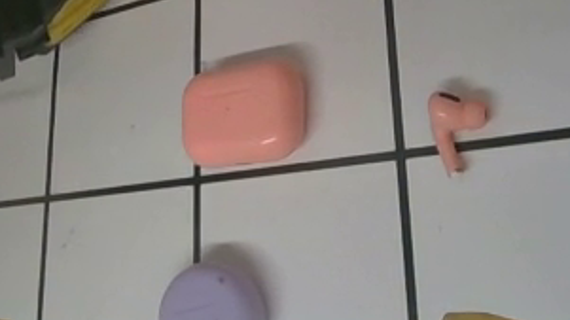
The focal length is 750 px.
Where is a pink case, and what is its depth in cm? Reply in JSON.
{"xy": [243, 110], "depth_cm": 32.3}
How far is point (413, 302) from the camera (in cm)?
28.1
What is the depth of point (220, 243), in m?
0.336
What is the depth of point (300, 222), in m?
0.316
